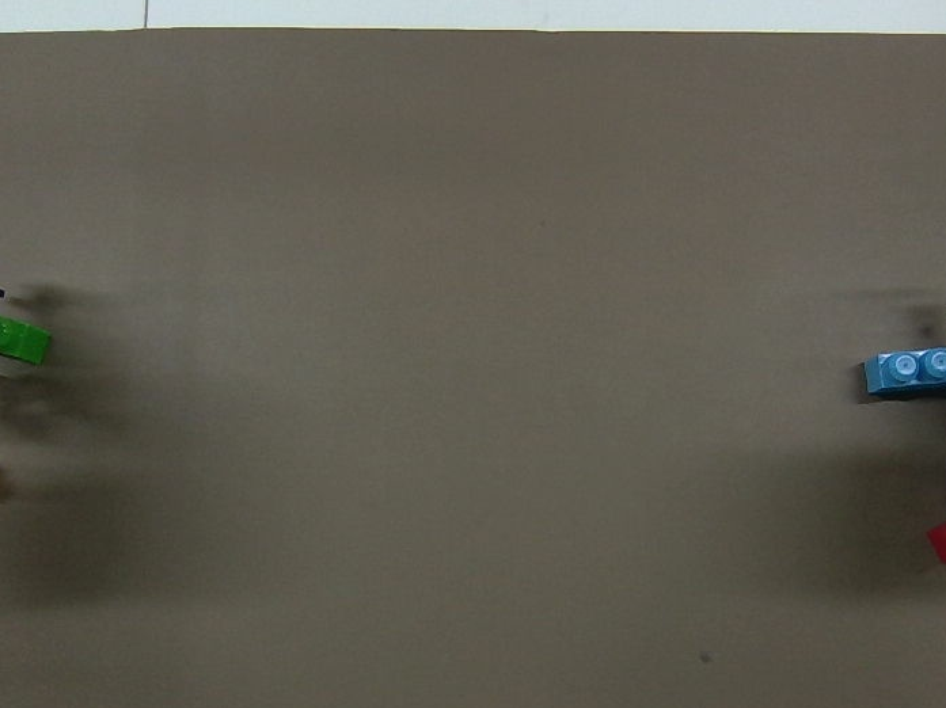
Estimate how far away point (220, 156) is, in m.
0.89
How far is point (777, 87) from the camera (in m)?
0.89
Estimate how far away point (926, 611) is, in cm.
84.0
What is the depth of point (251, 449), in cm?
85.5
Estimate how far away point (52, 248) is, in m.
0.88
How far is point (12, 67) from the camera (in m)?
0.90
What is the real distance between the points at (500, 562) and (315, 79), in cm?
49.3
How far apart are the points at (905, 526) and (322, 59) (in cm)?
70.3
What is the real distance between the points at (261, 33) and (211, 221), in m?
0.19
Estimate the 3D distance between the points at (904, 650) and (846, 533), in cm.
11.5
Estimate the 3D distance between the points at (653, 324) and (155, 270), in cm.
47.1
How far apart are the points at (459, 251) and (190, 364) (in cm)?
27.1
